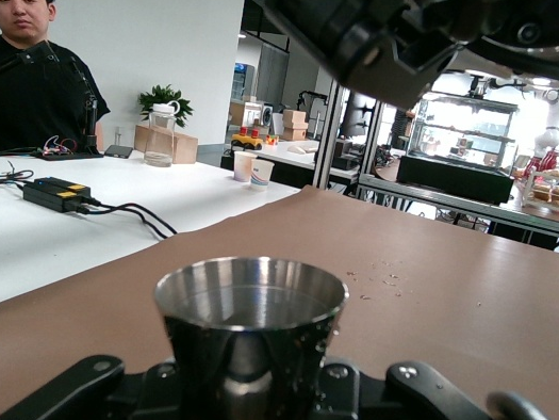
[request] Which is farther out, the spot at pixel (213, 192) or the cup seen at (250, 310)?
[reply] Farther: the spot at pixel (213, 192)
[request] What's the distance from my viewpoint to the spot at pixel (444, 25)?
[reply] 18.5 cm from the camera.
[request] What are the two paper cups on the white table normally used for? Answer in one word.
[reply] Drinking
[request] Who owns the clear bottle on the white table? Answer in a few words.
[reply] Can't tell from the photo.
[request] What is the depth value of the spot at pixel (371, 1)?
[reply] About 16.1 cm.
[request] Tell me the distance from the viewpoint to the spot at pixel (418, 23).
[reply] 18.7 cm, roughly.
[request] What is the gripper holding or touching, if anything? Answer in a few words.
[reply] A shiny metal cup.
